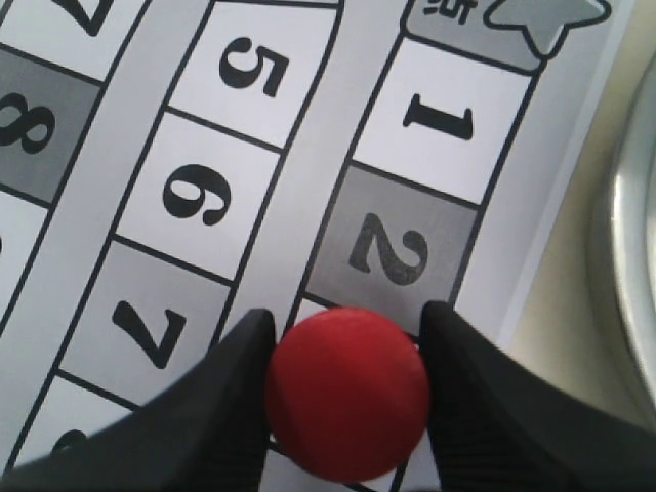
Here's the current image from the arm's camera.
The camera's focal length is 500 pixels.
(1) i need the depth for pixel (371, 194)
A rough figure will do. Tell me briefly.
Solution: Pixel (371, 194) is at a depth of 0.16 meters.
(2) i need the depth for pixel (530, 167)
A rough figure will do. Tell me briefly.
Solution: Pixel (530, 167) is at a depth of 0.16 meters.
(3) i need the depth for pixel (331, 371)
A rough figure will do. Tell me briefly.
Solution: Pixel (331, 371) is at a depth of 0.10 meters.
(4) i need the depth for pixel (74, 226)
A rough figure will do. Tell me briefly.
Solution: Pixel (74, 226) is at a depth of 0.17 meters.
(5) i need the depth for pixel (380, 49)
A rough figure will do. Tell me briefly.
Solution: Pixel (380, 49) is at a depth of 0.17 meters.
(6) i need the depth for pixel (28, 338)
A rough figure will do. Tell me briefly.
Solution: Pixel (28, 338) is at a depth of 0.17 meters.
